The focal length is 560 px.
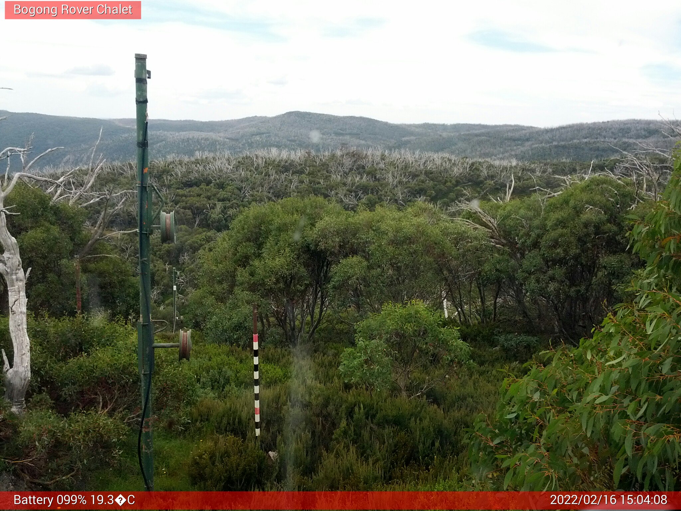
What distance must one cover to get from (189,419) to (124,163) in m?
53.1

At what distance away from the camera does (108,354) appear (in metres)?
7.77

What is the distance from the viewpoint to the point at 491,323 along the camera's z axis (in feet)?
62.0

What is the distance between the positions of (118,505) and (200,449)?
1.38 m

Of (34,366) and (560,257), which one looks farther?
(560,257)

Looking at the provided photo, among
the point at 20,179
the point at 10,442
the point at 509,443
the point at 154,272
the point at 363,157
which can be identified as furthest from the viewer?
the point at 363,157

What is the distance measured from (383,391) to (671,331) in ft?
23.3

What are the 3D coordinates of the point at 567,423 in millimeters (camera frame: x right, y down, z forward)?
(1242, 918, 3033)

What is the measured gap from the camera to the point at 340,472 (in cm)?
678

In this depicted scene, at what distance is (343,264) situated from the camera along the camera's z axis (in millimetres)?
13859

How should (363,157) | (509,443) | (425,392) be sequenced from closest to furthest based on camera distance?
(509,443)
(425,392)
(363,157)

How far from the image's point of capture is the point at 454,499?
4777mm

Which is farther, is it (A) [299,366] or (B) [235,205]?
(B) [235,205]

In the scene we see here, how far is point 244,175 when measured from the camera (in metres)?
48.1

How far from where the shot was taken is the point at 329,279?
15.4 m

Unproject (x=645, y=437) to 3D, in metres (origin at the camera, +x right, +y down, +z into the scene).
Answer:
(1.45, 0.86, 2.63)

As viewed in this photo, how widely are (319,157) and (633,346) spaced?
6103cm

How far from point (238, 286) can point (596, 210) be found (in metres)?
9.66

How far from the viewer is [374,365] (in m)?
9.51

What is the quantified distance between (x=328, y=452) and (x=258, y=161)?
51639 mm

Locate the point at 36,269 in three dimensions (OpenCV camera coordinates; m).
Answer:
(-8.45, 0.40, 15.43)

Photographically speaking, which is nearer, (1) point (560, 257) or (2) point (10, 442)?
(2) point (10, 442)

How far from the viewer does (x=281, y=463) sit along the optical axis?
23.4ft
